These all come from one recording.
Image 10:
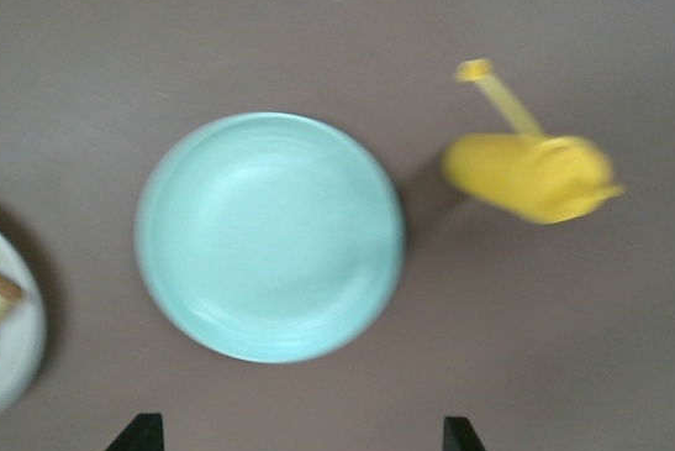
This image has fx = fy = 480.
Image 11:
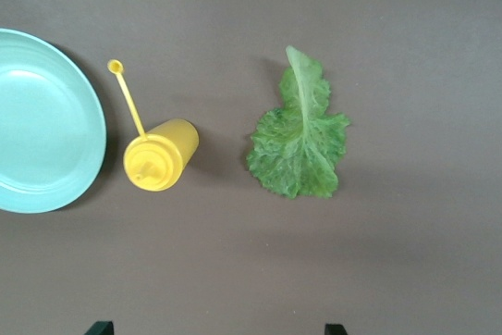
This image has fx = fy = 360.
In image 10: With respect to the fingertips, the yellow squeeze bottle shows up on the right side of the frame.
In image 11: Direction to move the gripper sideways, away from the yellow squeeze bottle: right.
